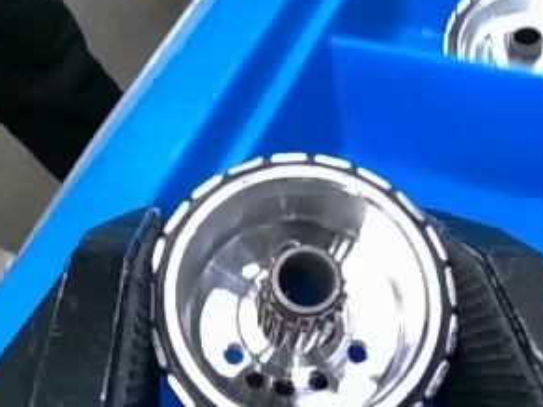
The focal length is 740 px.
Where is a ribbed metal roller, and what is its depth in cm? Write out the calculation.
Pixel: (306, 322)
Edge pixels: (157, 307), (454, 307)
Apparent size = 454 - 157 = 297 px
Physical size ≈ 3.3 cm
Distance = focal length * physical size / apparent size = 740 * 3.3 / 297 = 8.2 cm
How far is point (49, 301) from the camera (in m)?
0.076
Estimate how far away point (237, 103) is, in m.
0.137
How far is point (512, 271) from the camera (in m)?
0.077
